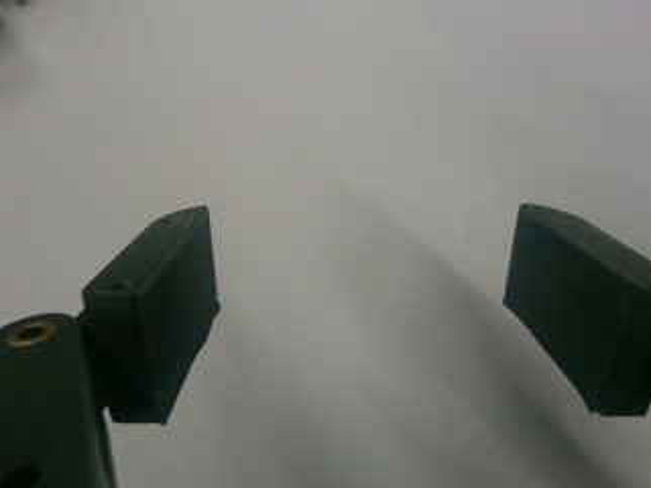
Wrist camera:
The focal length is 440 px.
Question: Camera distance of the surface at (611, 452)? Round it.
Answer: 11 cm

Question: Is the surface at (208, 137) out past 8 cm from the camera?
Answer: yes

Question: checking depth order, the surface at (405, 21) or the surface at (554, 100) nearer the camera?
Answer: the surface at (554, 100)

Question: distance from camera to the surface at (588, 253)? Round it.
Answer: 8 cm

